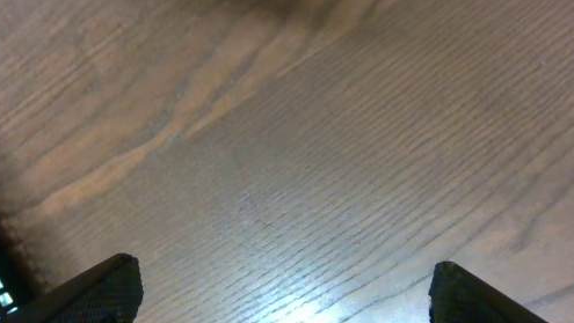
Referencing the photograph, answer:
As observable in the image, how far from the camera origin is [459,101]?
0.24m

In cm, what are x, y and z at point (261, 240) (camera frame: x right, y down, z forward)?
(-1.8, 5.4, 26.1)

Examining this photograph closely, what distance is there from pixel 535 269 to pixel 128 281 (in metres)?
0.26

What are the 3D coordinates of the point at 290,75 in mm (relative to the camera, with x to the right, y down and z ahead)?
(2, -57, 249)

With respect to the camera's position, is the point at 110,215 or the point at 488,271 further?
the point at 110,215

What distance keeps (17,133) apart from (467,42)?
31.9cm

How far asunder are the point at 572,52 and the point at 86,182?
335 millimetres

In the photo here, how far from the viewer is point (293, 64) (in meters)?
0.25

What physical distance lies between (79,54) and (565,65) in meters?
0.32

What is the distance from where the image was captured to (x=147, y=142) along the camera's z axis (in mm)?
262

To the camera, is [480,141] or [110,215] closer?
[480,141]

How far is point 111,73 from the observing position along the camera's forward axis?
26.0 cm

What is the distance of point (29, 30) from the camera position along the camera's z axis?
0.26m

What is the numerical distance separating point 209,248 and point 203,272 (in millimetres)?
18

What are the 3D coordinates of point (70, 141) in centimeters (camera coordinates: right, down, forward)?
(-15.6, -1.4, 26.7)

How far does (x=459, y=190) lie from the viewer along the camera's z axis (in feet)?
0.81

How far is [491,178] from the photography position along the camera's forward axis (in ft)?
0.80

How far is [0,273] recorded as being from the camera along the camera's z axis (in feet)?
0.86

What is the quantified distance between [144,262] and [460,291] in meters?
0.24

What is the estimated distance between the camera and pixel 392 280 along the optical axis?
25.6cm

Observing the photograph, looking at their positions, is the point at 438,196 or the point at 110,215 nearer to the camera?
the point at 438,196
